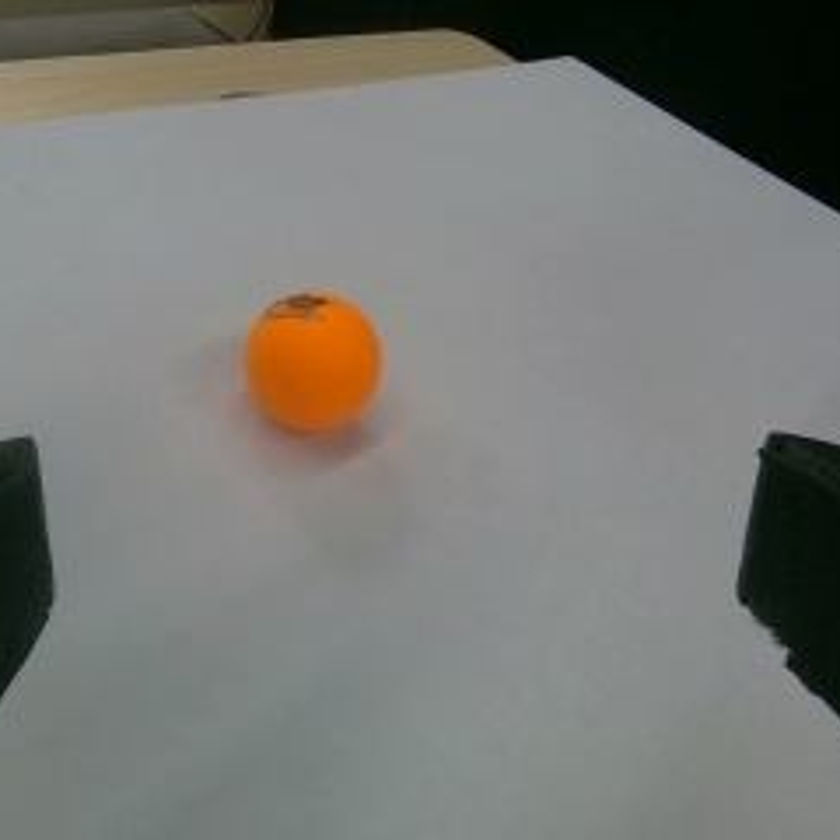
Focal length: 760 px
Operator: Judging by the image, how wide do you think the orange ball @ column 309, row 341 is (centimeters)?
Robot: 3.7 centimeters
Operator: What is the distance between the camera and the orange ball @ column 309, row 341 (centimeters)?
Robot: 20.6 centimeters
